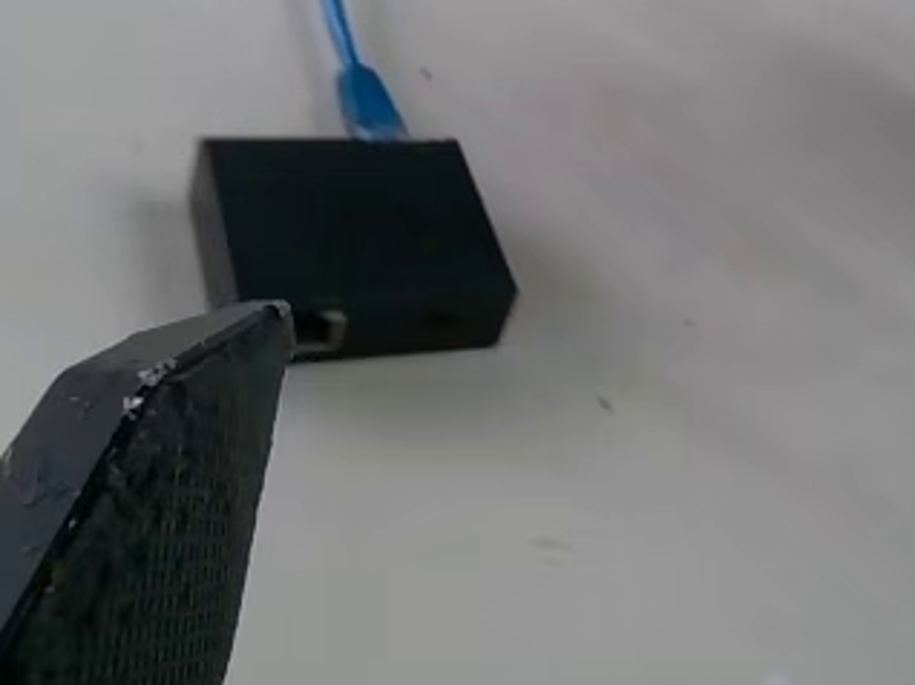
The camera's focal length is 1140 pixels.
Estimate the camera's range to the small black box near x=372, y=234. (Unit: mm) ~208 millimetres
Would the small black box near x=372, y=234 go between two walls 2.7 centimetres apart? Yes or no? No
